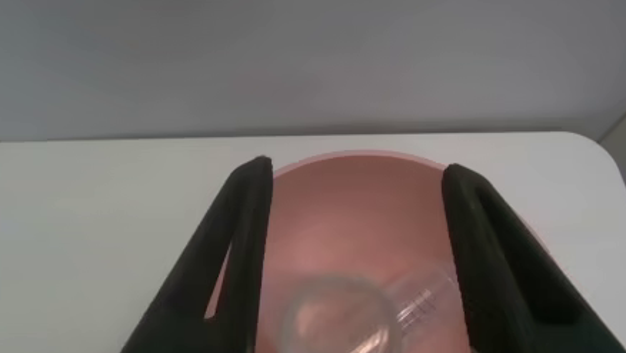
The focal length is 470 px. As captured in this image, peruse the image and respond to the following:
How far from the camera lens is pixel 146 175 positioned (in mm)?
275

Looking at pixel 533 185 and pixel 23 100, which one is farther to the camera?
pixel 533 185

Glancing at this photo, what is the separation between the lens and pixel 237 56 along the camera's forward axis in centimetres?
23.3

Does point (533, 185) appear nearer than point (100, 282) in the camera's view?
No

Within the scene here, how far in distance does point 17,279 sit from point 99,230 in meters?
0.046

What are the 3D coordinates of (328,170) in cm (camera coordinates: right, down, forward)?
(0.7, -0.2, 20.3)

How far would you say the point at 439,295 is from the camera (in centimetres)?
21.8

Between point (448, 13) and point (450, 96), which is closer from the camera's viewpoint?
point (448, 13)

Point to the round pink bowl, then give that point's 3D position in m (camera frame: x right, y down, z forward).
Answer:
(358,220), at (0.022, 0.022, 0.225)

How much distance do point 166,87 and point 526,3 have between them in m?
0.183

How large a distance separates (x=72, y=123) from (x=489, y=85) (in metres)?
0.242

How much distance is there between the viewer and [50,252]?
9.82 inches

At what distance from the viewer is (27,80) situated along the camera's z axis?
0.239m

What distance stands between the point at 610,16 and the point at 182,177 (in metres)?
0.242

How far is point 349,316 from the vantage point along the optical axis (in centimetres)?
22.4

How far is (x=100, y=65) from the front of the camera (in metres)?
0.233

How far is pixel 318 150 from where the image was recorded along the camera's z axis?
286mm

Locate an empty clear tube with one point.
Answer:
(358, 335)

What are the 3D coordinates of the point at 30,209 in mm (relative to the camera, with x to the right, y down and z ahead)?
(-159, 19, 262)
